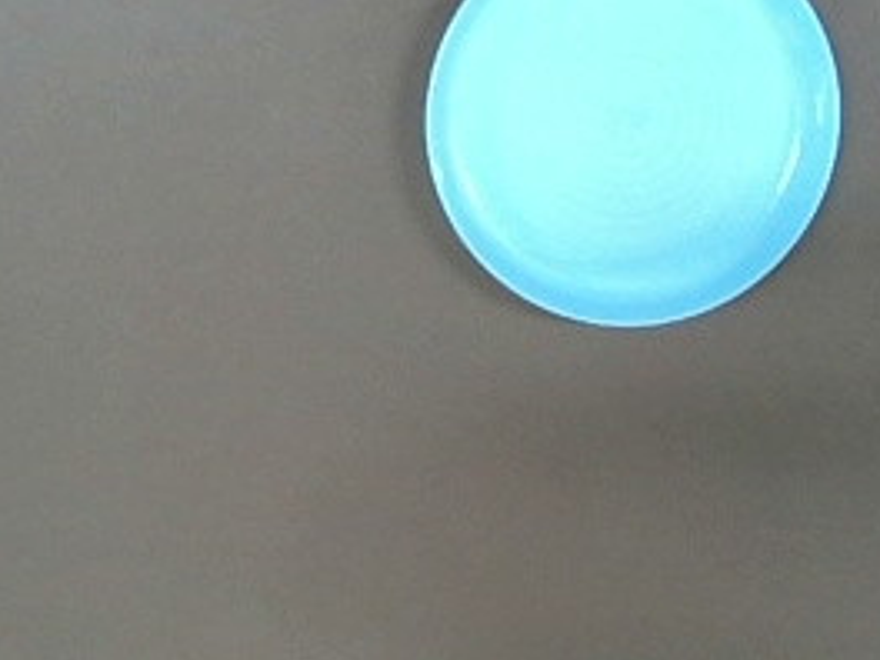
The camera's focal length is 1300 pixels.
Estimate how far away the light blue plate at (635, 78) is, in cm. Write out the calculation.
Physical size: about 18.4 cm
Edge pixels: (428, 118), (838, 118)
Size in pixels = 838 - 428 = 410 px
Depth = focal length * physical size / size in pixels = 1300 * 18.4 / 410 = 58.3 cm
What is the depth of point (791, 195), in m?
0.59
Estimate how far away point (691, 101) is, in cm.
58.8
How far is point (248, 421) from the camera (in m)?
0.62
